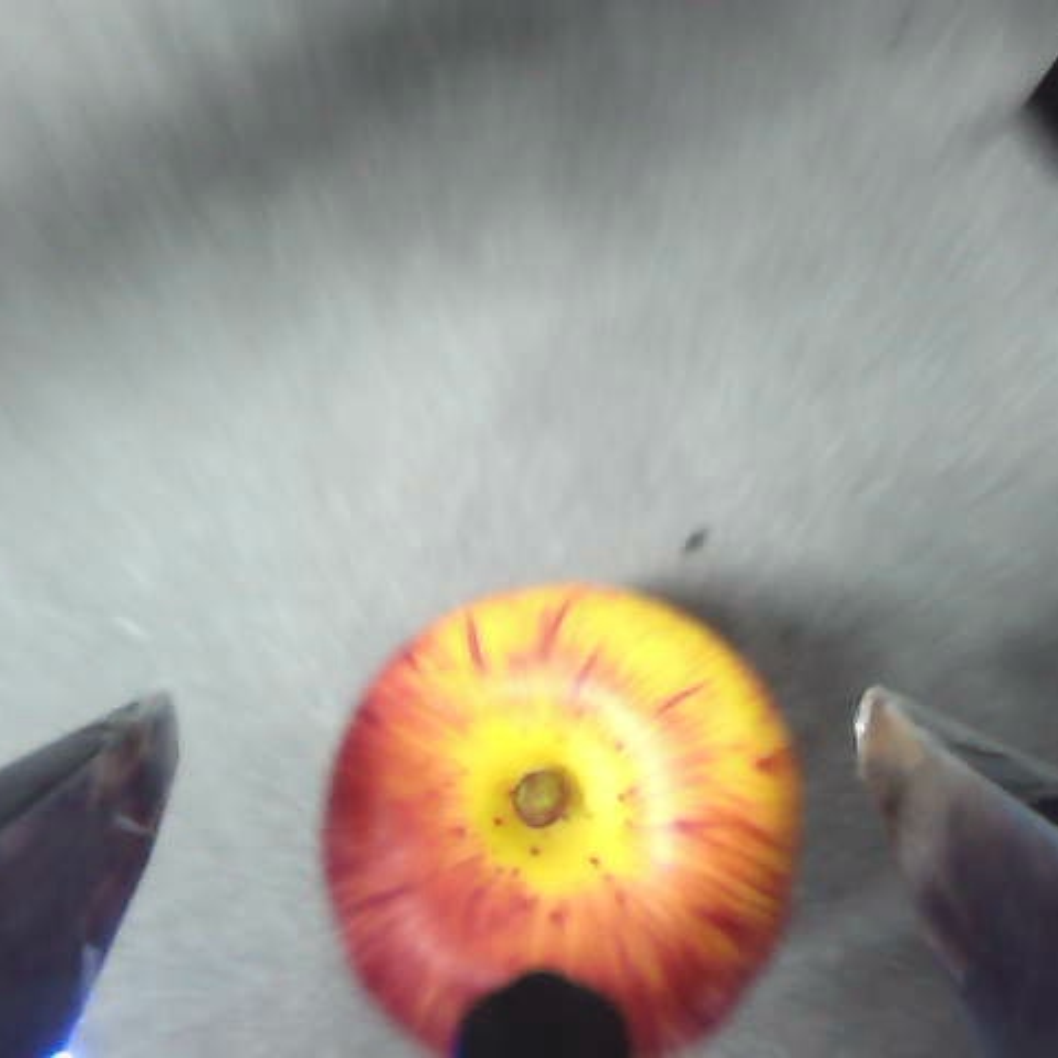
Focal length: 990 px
Give me the width of the apple at pixel x=565, y=794, please.
Answer: Something like 2.4 inches.
How far from the camera would you say the apple at pixel x=565, y=794 is?
Answer: Somewhere near 5.0 inches.
